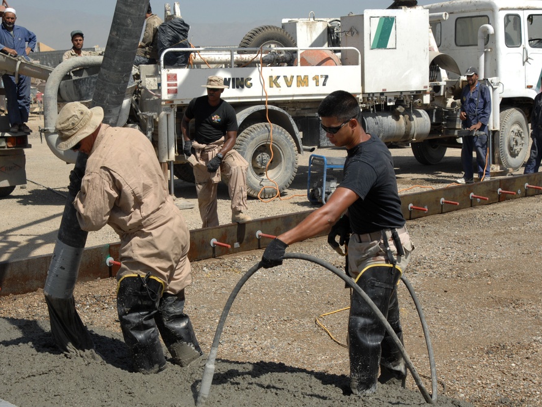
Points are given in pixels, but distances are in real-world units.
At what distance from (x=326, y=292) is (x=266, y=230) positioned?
6.00ft

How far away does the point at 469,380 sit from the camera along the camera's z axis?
171 inches

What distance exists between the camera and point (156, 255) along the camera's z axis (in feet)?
13.0

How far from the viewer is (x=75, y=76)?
1004cm

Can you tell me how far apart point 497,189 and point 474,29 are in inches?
161

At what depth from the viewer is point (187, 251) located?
4.24m

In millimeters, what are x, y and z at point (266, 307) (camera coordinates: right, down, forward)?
(-37, 889, 5809)

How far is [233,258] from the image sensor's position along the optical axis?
7328 millimetres

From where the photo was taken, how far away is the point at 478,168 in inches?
470

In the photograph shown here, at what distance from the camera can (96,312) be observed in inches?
224

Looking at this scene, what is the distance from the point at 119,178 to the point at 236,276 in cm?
317

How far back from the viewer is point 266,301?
19.6ft

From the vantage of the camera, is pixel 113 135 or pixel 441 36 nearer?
pixel 113 135

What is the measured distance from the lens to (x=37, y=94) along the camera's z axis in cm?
2866

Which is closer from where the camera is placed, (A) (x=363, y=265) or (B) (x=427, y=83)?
(A) (x=363, y=265)

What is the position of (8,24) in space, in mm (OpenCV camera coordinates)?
(-4143, -2825, 10649)

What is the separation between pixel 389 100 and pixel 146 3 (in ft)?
26.5

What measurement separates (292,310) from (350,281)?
7.87 ft

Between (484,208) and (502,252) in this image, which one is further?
(484,208)

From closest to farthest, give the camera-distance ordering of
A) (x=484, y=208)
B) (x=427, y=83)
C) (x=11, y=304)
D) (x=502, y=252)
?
1. (x=11, y=304)
2. (x=502, y=252)
3. (x=484, y=208)
4. (x=427, y=83)

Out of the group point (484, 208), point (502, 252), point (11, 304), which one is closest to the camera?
point (11, 304)

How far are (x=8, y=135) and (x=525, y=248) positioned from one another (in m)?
7.33

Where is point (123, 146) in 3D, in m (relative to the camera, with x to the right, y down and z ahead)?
(-0.84, -0.33, 3.87)
